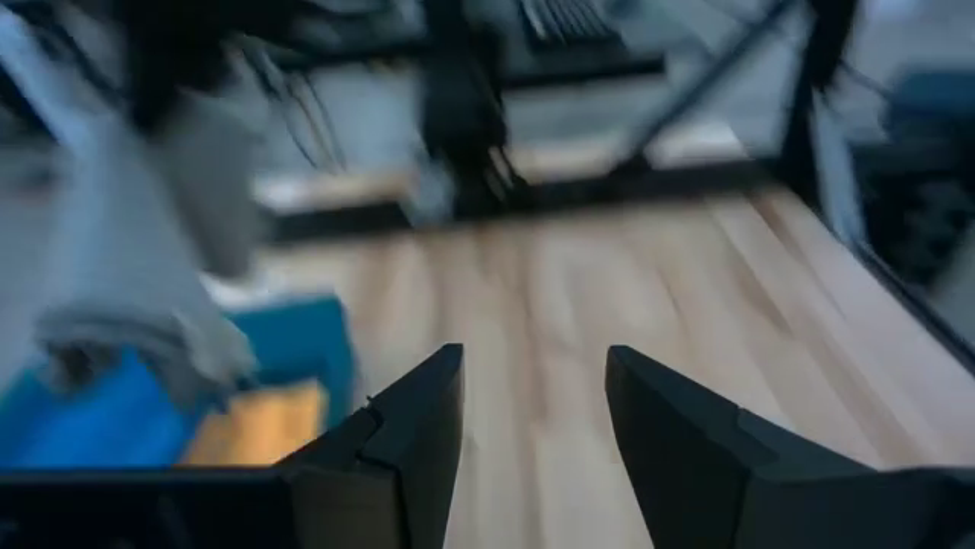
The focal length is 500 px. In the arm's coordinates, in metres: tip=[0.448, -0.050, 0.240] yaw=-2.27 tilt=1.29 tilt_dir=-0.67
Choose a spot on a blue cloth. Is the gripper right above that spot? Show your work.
Blue cloth: pixel (110, 427)
Spot straight below the gripper: below the picture
Gap right in the picture ≈ -0.308 m
Gap up in the picture ≈ 0.145 m
Picture right, in the arm's axes = (cos(yaw), sin(yaw)) = (cos(-2.27), sin(-2.27)) = (-0.644, -0.765)
Picture up, in the arm's axes = (-sin(yaw), cos(yaw)) = (0.765, -0.644)
Move = gap right × picture right + gap up × picture up = -0.308 × (-0.644, -0.765) + 0.145 × (0.765, -0.644) = (0.309, 0.142) m
Goal = tip + move = (0.448, -0.050) + (0.309, 0.142) = (0.757, 0.092) m
Distance to move = √(0.309² + 0.142²) = 0.340 m
Lined up (within 0.02 m)? 0.340 ≥ 0.02, so no
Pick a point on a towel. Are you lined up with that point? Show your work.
Towel: pixel (127, 298)
Spot straight below the gripper: below the picture
Gap right in the picture ≈ -0.164 m
Gap up in the picture ≈ 0.080 m
Picture right, in the arm's axes = (cos(yaw), sin(yaw)) = (cos(-2.27), sin(-2.27)) = (-0.644, -0.765)
Picture up, in the arm's axes = (-sin(yaw), cos(yaw)) = (0.765, -0.644)
Move = gap right × picture right + gap up × picture up = -0.164 × (-0.644, -0.765) + 0.080 × (0.765, -0.644) = (0.167, 0.074) m
Goal = tip + move = (0.448, -0.050) + (0.167, 0.074) = (0.615, 0.024) m
Distance to move = √(0.167² + 0.074²) = 0.183 m
Lined up (within 0.02 m)? 0.183 ≥ 0.02, so no
